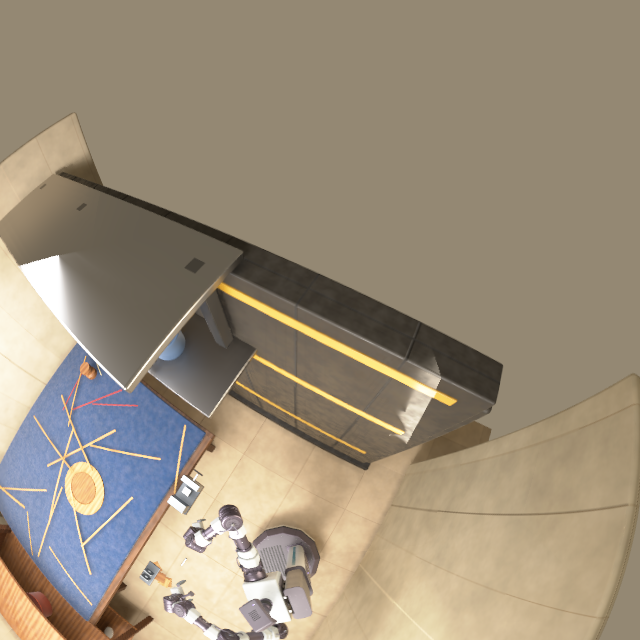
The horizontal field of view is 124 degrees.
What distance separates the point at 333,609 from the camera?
62.87 inches

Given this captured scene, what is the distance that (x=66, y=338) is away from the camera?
199.1cm

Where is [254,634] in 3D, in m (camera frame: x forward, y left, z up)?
(0.765, 0.295, -1.416)

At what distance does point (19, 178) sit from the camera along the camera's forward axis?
1.048 m

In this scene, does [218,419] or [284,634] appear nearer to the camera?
[284,634]

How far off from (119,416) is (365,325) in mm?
1944

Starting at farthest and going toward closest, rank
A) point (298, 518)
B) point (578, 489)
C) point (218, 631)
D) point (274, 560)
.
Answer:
point (298, 518) > point (274, 560) > point (218, 631) > point (578, 489)

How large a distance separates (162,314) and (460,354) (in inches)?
34.38

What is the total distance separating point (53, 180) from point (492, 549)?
117.07 inches

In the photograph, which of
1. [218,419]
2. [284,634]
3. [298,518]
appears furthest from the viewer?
[218,419]

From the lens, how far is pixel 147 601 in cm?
145.0

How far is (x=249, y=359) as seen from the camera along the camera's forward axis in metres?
1.297

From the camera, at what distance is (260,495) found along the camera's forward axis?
2176 millimetres

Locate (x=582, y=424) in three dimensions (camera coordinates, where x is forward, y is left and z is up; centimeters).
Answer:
(69.2, -90.5, -36.0)

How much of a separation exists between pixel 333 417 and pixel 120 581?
76.59 inches

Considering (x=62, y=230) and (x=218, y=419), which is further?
(x=218, y=419)

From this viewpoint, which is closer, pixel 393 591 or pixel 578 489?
pixel 578 489

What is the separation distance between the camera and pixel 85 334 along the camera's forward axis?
0.695 metres

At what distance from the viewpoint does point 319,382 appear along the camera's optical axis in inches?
49.41

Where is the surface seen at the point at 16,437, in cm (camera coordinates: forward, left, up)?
(143.8, 262.2, -101.5)

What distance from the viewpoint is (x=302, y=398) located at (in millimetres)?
1584

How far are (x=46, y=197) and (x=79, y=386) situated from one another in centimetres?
147.5

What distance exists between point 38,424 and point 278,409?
2.111m
